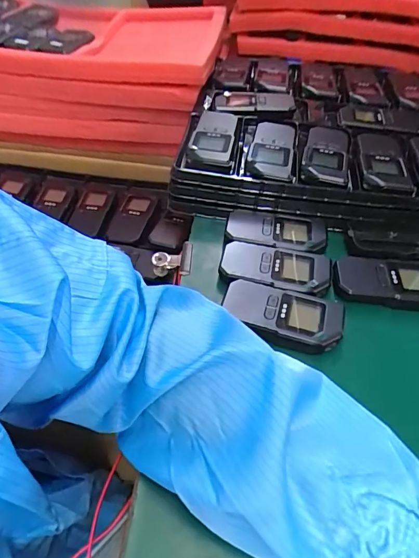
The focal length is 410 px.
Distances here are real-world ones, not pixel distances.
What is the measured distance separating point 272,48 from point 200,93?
242mm

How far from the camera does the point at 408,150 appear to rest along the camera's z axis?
1.736 ft

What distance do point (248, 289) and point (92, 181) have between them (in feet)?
1.273

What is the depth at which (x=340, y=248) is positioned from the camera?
0.517m

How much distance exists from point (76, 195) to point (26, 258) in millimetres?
454

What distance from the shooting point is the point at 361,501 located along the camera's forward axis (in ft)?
0.844

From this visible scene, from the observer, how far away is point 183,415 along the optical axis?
30.6 centimetres

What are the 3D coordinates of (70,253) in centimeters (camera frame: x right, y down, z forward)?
(-10.2, -1.9, 30.3)

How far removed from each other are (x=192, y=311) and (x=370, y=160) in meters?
0.314

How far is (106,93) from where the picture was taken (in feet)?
2.033

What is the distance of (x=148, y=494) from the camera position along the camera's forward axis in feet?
0.985

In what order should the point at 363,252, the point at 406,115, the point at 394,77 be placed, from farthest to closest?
the point at 394,77 → the point at 406,115 → the point at 363,252

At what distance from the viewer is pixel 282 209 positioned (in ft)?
1.611

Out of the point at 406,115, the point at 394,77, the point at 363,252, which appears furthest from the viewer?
the point at 394,77

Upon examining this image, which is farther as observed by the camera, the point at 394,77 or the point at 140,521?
the point at 394,77

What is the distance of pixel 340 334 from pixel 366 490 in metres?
0.150

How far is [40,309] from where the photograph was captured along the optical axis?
0.239m

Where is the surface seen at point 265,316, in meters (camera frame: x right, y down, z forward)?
(0.054, 0.035, 0.390)

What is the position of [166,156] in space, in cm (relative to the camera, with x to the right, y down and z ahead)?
(-7.3, -20.6, 68.6)

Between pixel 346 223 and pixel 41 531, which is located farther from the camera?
pixel 346 223

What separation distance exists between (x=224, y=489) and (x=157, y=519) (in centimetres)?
7.0

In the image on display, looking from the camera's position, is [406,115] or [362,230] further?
[406,115]

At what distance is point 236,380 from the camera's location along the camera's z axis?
29.7cm
